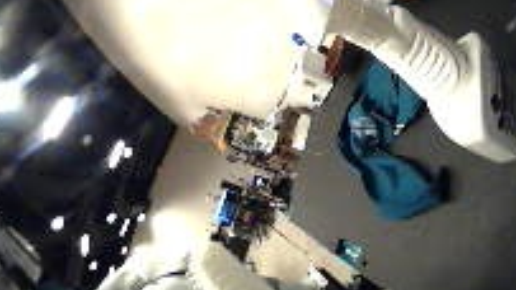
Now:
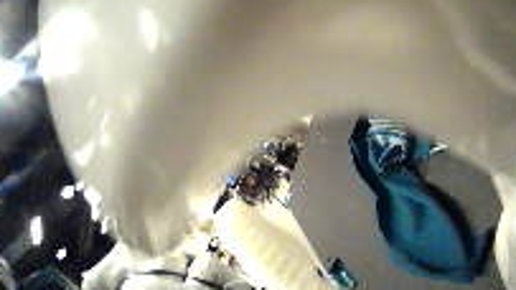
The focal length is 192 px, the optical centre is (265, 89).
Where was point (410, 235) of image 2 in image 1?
[390, 192]
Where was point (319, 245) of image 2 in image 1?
[321, 236]
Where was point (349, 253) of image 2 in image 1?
[349, 229]
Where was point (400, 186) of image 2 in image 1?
[376, 159]
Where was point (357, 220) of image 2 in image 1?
[351, 202]
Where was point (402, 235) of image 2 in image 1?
[385, 193]
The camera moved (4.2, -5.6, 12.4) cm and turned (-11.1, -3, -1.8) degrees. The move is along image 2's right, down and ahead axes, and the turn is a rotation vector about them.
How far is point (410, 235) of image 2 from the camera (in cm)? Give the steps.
Match in image 1: (390, 192)
Lens distortion: too large to triangulate
Depth by eye ≈ 17.2 cm
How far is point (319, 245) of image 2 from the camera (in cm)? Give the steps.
Match in image 1: (321, 236)
Lens distortion: too large to triangulate
Depth by eye ≈ 37.3 cm
